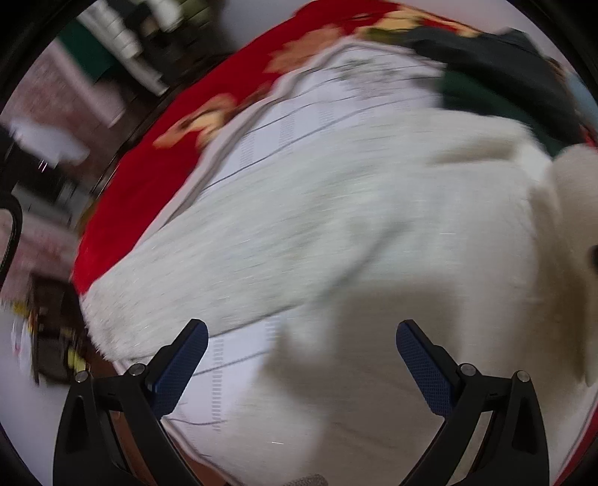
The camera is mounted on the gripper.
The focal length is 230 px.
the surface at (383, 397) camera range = 6.3 inches
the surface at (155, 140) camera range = 13.3 inches
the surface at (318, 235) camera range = 7.8 inches
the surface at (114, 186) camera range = 13.2 inches
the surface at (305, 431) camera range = 6.3 inches
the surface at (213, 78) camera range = 14.7 inches
